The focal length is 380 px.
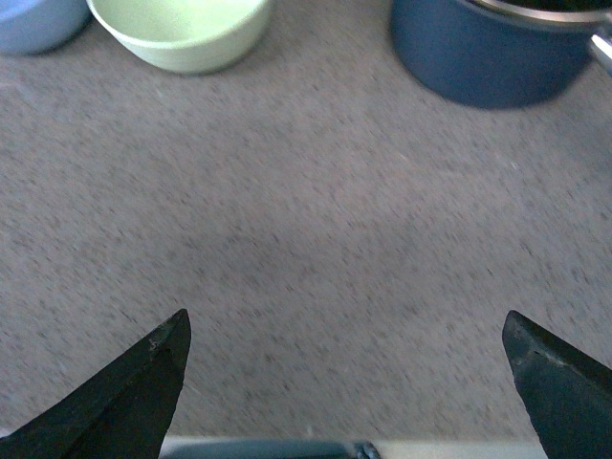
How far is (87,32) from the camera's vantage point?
1.062 ft

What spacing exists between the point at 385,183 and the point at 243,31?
0.474ft

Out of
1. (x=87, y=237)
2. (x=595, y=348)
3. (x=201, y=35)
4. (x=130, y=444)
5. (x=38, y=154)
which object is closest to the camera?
(x=130, y=444)

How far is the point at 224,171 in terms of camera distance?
280mm

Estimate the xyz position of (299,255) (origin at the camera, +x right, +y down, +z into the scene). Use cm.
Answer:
(-0.5, 1.5, 25.9)

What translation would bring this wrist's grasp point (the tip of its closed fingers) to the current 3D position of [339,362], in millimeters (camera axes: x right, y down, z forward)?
(13, 58, 138)

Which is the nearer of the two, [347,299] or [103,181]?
[347,299]

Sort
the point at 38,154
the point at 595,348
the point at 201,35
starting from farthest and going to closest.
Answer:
the point at 201,35
the point at 38,154
the point at 595,348

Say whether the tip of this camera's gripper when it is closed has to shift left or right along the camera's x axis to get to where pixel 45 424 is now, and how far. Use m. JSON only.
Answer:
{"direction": "left", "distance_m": 0.050}

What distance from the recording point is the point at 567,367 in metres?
0.078

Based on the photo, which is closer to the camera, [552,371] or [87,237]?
[552,371]

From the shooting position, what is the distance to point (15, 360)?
0.245 metres

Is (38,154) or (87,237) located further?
(38,154)

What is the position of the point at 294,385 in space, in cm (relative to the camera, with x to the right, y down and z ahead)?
(-0.8, 9.4, 23.5)

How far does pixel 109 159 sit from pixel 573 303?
0.341 meters

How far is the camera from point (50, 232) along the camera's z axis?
0.890 feet

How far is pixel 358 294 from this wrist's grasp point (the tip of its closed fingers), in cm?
15.3

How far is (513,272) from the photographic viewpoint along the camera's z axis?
0.825 ft

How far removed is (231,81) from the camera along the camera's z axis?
30.4 centimetres

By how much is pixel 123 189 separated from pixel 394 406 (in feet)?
0.781

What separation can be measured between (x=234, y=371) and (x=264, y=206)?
0.368ft

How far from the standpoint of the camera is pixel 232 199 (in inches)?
10.76

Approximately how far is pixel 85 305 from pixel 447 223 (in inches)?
9.93

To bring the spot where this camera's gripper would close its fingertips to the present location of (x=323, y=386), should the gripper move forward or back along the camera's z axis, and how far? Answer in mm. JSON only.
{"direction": "forward", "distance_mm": 134}

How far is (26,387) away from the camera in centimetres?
24.0

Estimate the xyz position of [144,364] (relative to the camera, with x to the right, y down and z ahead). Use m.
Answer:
(-0.032, 0.026, 0.075)

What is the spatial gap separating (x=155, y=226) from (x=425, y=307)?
0.193 m
